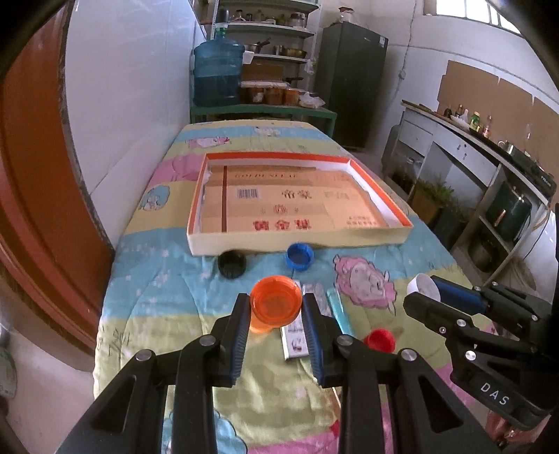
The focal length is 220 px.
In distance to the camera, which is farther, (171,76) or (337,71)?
(337,71)

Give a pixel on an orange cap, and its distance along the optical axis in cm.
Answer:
(276, 303), 12.2 cm

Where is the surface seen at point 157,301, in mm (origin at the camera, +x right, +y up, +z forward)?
(-119, -57, 184)

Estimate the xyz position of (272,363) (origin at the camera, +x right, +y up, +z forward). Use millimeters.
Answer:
(-4, -100, 160)

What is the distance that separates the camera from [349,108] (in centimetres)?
182.2

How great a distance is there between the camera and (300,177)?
38.5cm

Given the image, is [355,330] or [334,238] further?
[334,238]

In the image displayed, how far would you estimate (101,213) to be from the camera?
20.3 centimetres

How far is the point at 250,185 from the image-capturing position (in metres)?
0.34

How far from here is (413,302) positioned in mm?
125

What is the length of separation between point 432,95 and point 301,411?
7.534ft

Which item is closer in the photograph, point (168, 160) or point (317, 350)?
point (317, 350)

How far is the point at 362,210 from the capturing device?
1.092 feet

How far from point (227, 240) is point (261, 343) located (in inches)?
4.29

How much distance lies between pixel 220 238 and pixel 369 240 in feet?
0.61

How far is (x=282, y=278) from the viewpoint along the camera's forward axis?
12.5 cm

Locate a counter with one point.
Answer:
(489, 168)

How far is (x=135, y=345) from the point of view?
147mm

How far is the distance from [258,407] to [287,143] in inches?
22.47
